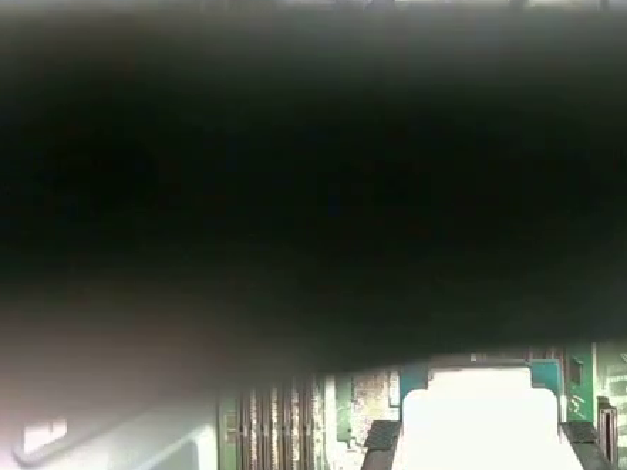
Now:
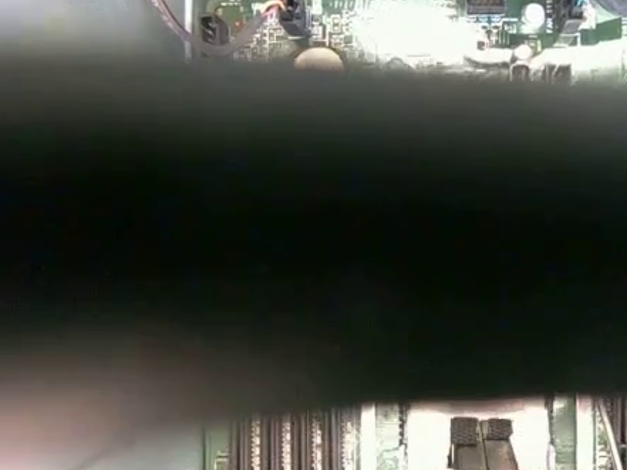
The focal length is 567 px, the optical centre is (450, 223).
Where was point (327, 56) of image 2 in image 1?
hidden
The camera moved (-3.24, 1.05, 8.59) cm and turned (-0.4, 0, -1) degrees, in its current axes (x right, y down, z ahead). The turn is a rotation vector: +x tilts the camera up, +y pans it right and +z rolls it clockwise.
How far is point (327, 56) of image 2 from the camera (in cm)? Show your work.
Match in image 1: hidden, so can't triangulate
Estimated depth ≈ 18.4 cm
